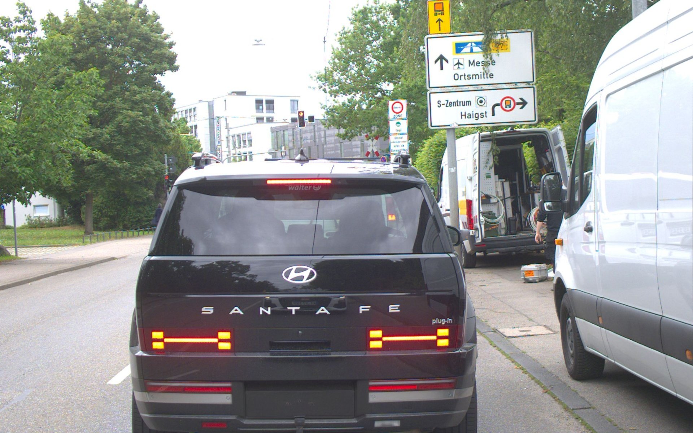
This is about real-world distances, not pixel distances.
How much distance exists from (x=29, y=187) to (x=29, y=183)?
0.49 metres

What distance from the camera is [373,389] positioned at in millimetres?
5966

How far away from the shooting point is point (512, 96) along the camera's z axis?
22.8 metres

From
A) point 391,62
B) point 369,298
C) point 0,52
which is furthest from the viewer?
point 391,62

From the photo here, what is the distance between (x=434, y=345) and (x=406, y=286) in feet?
1.03

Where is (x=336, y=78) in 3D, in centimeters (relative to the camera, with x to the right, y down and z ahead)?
(-37, -673, 6259)

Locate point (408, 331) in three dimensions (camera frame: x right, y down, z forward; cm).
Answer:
(31, 58, 600)

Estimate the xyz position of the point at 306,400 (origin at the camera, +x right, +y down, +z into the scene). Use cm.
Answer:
(-18, 92, 608)

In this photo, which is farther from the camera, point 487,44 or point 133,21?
point 133,21

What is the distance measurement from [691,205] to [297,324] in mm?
2131

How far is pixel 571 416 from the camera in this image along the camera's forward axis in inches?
333

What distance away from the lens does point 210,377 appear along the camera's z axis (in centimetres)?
597

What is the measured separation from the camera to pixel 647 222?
7.21m

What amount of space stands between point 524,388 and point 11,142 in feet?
81.4

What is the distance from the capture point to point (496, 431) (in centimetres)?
787

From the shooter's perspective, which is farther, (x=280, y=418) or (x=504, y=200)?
(x=504, y=200)

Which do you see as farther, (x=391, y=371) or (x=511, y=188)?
(x=511, y=188)

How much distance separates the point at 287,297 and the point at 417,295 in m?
0.63

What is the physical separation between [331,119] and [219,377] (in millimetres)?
57507

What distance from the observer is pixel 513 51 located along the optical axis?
22.7 meters

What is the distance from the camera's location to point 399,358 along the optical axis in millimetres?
6139

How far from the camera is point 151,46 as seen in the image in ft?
197

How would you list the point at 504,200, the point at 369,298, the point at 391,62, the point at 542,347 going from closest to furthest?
the point at 369,298
the point at 542,347
the point at 504,200
the point at 391,62
